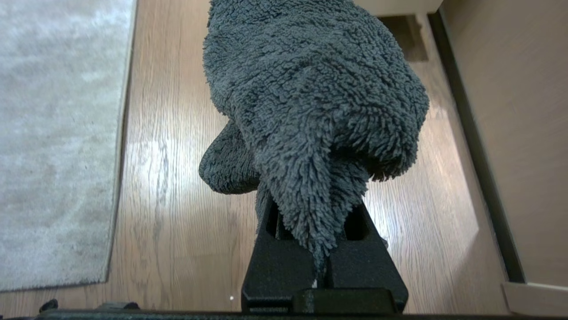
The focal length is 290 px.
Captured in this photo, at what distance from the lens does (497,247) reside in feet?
2.218

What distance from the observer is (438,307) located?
0.629 m

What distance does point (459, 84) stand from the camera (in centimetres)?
77.7

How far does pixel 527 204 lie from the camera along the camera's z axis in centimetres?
59.2

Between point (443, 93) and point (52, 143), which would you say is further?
point (443, 93)

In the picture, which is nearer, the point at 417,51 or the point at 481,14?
the point at 481,14

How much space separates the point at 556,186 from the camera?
1.731ft

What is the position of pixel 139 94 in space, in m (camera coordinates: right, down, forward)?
(-0.402, -0.175, 0.791)

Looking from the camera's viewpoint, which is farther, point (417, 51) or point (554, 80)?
point (417, 51)

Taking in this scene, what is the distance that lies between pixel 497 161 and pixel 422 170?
6.45 inches

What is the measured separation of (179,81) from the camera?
2.644 ft

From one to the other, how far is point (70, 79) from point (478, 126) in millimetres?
1104

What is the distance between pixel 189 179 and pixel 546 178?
76.7 centimetres

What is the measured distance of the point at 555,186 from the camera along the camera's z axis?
0.529 metres

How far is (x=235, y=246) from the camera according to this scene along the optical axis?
66.8cm

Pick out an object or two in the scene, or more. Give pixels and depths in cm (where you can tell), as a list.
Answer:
- floor [177, 177]: 71.9 cm
- cloth [311, 102]

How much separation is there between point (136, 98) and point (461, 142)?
0.898 meters

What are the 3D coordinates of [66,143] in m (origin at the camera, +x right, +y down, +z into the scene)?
(-0.564, -0.036, 0.735)
